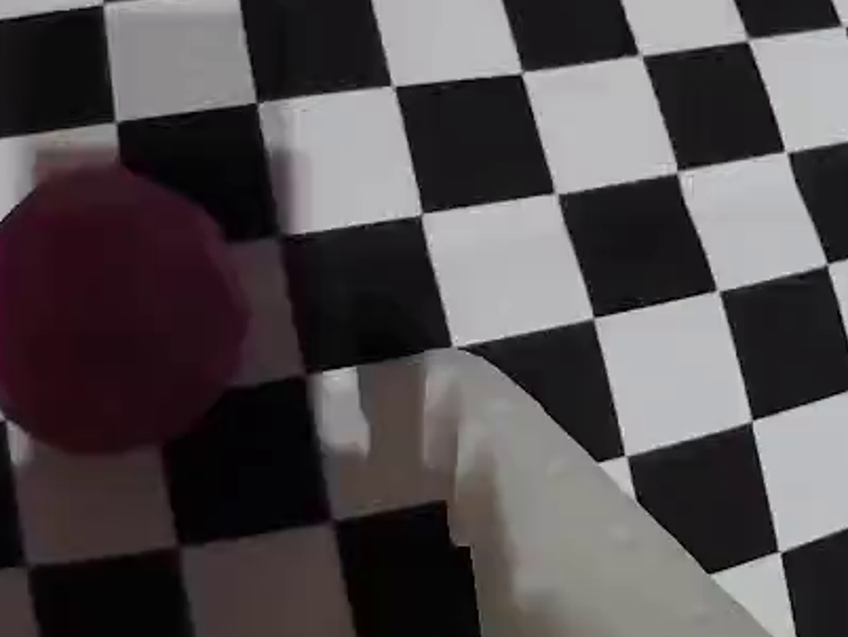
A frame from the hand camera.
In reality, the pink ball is 0.033m wide.
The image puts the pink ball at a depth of 0.126m.
